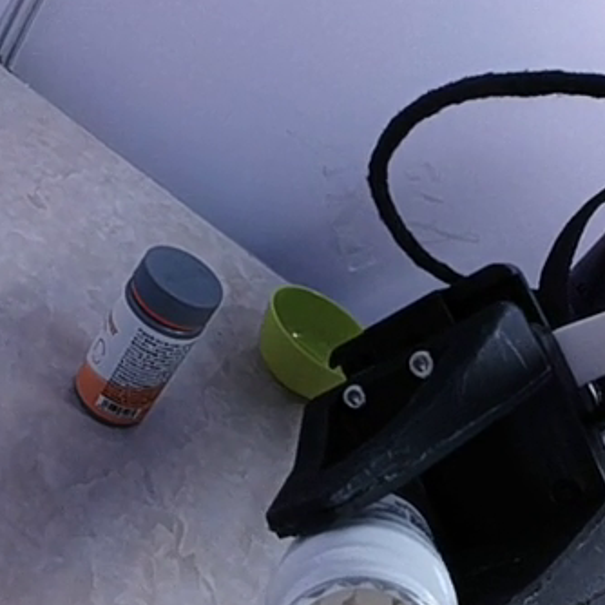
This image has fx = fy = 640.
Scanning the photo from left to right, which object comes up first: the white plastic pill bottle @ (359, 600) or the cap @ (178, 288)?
the cap
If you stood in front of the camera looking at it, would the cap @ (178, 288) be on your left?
no
